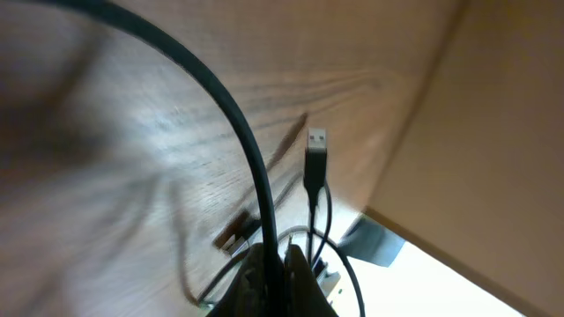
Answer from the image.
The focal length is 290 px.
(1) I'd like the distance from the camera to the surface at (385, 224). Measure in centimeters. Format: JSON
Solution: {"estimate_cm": 76.3}
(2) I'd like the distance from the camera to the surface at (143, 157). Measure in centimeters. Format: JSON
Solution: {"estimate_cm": 9.3}
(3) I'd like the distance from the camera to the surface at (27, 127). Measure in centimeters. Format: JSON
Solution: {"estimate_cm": 6.4}
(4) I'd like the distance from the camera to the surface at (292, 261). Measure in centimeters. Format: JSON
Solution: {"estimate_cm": 7.9}
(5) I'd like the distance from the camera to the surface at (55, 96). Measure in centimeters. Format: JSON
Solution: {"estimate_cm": 6.5}
